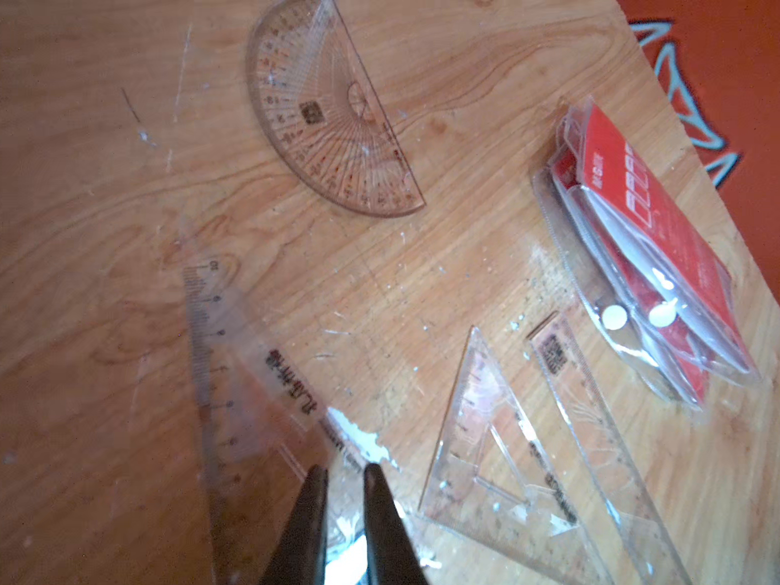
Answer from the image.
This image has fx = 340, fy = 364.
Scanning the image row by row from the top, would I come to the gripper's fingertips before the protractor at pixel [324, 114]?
No.

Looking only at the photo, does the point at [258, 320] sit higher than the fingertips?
Yes.

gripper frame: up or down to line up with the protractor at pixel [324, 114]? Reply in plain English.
In the gripper's own frame, pointing straight at the protractor at pixel [324, 114] requires the gripper to move up.

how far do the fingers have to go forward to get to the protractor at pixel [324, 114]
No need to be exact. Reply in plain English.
For the fingertips to be even with the protractor at pixel [324, 114], the arm must advance 3 in.

